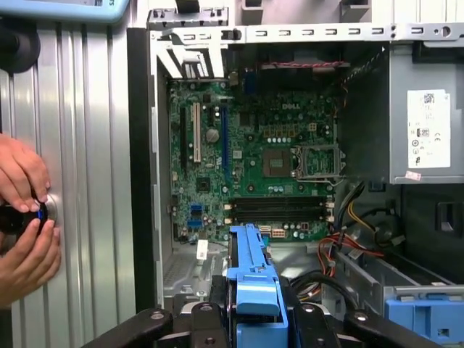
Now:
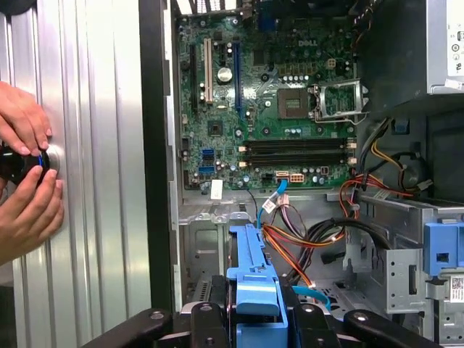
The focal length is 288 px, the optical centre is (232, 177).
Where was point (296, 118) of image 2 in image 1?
[279, 177]
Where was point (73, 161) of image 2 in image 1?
[70, 210]
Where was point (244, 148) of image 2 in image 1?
[230, 206]
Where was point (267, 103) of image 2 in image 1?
[252, 162]
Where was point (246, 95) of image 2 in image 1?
[232, 154]
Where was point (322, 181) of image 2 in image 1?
[302, 236]
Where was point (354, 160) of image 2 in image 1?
[332, 218]
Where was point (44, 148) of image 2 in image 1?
[43, 202]
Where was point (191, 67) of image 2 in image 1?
[180, 127]
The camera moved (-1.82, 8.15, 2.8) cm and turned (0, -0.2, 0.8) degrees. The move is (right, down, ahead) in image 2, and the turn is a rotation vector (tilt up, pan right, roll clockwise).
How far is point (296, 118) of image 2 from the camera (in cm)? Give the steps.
Same point in image 1: (279, 177)
Lens distortion: small
With the camera's turn undone = (279, 177) rotated by (0, 0.2, -0.8) degrees = (280, 176)
Parallax in y = 176 - 118 = 58 px
Pixels from centre = 176 - 177 = -1 px
Depth = (focal length * move down - pixels from centre * move ahead) / parallax = (288 * 8.15 - (-1) * 2.8) / 58 = (2347.2 - (-2.8)) / 58 = 2350 / 58 = 40.5 cm
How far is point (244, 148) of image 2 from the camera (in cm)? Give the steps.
Same point in image 1: (230, 206)
Lens distortion: small
With the camera's turn undone = (230, 206) rotated by (0, 0.2, -0.8) degrees = (231, 206)
Parallax in y = 206 - 148 = 58 px
Pixels from centre = 206 - 177 = 29 px
Depth = (focal length * move down - pixels from centre * move ahead) / parallax = (288 * 8.15 - 29 * 2.8) / 58 = (2347.2 - 81.2) / 58 = 2266 / 58 = 39.1 cm
